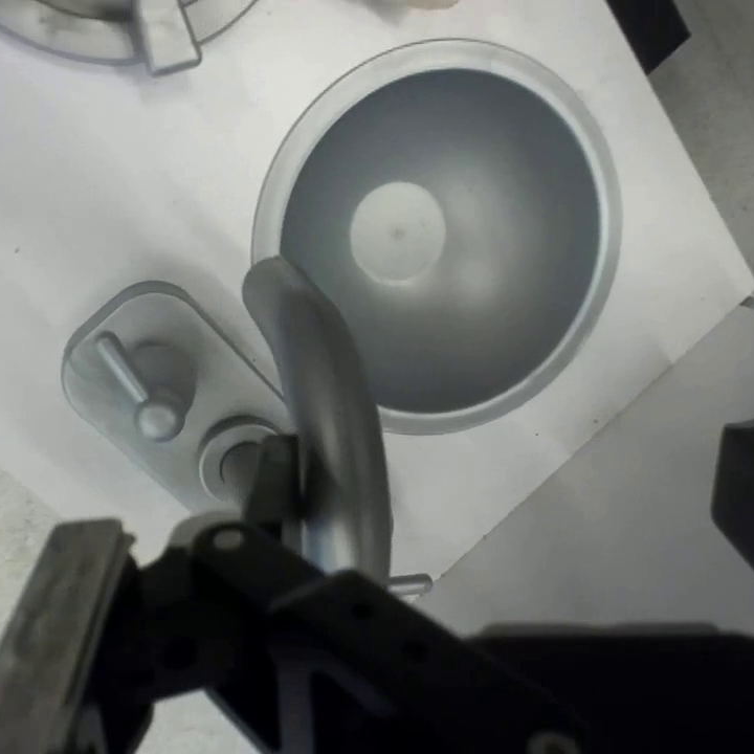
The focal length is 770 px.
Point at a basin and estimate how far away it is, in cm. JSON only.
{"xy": [441, 202], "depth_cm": 33.2}
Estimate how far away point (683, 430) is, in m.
0.332
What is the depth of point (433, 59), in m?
0.296
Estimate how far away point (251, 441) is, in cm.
28.5
